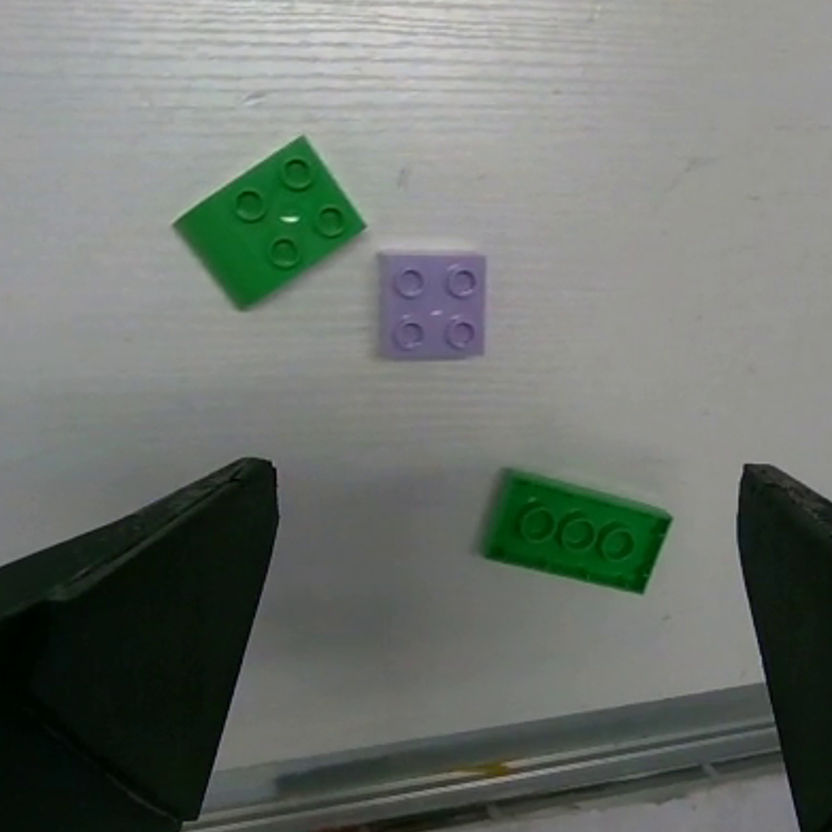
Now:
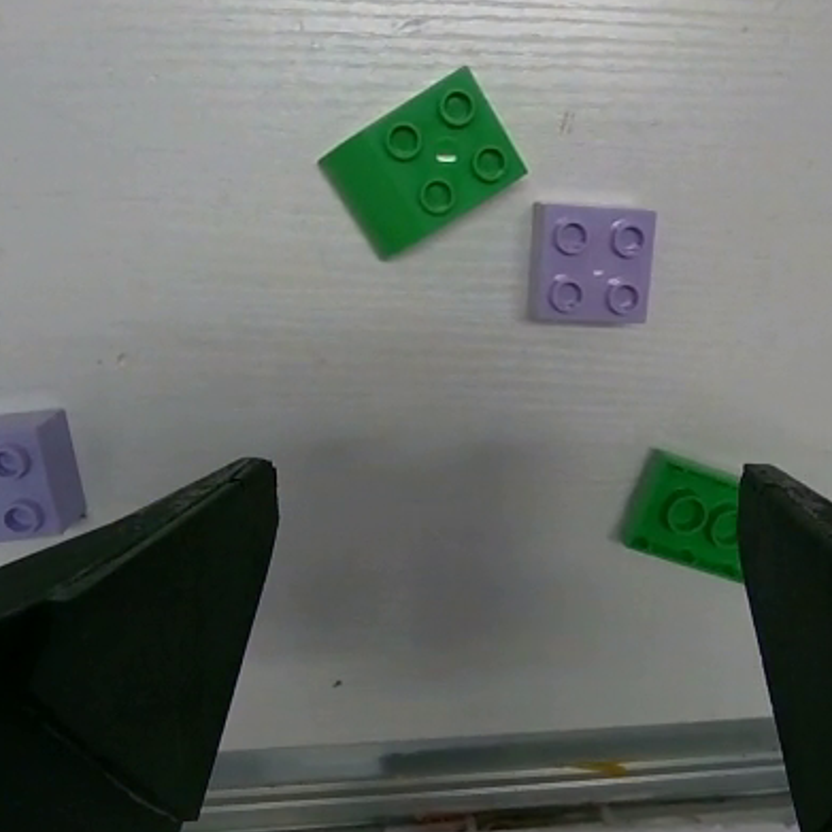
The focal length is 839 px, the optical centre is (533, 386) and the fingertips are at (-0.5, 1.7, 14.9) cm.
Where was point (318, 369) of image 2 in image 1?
[185, 414]
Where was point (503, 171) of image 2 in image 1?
[343, 227]
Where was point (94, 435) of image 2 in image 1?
out of view
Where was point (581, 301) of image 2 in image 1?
[423, 339]
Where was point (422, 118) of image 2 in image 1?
[265, 183]
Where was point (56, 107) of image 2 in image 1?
out of view
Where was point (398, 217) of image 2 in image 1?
[251, 271]
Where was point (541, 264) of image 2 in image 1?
[386, 308]
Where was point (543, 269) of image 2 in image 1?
[388, 312]
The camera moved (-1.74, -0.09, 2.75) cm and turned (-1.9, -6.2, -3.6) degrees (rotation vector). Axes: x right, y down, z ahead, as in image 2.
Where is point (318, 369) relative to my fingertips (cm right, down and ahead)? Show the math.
Same point in image 1: (185, 414)
Lens distortion: small
With the camera's turn undone = (185, 414) rotated by (1.9, 6.2, 3.6) degrees = (287, 367)
Disparity in x = 287 − 318 = -31 px
Pixels from centre = 287 − 533 = -246 px
Depth = (focal length × move right − pixels from centre × move ahead) ÷ disparity = (839 × (-1.74) − (-246) × 2.75) ÷ (-31) = (-1459.86 − (-676.5)) ÷ (-31) = -783.36 ÷ (-31) = 25.3 cm
Right of the camera = (x − centre x) × depth ÷ focal length = (318 − 533) × 25.3 ÷ 839 = -6.5 cm
Down from the camera = (y − centre y) × depth ÷ focal length = (369 − 386) × 25.3 ÷ 839 = -0.5 cm
Offset = (right, down, depth) − fingertips = (-6.5, -0.5, 25.3) − (-0.5, 1.7, 14.9) = (-6.0, -2.2, 10.4) cm
Would closing now pinch that exact spot? no
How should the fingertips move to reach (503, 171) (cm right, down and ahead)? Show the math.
Same point in image 1: (343, 227)
Lens distortion: small
With the camera's turn undone = (343, 227) rotated by (1.9, 6.2, 3.6) degrees = (447, 192)
Disparity in x = 447 − 503 = -56 px
Pixels from centre = 447 − 533 = -86 px
Depth = (focal length × move right − pixels from centre × move ahead) ÷ disparity = (839 × (-1.74) − (-86) × 2.75) ÷ (-56) = (-1459.86 − (-236.5)) ÷ (-56) = -1223.36 ÷ (-56) = 21.8 cm
Right of the camera = (x − centre x) × depth ÷ focal length = (503 − 533) × 21.8 ÷ 839 = -0.8 cm
Down from the camera = (y − centre y) × depth ÷ focal length = (171 − 386) × 21.8 ÷ 839 = -5.6 cm
Offset = (right, down, depth) − fingertips = (-0.8, -5.6, 21.8) − (-0.5, 1.7, 14.9) = (-0.3, -7.3, 6.9) cm
Would closing now pinch that exact spot? no
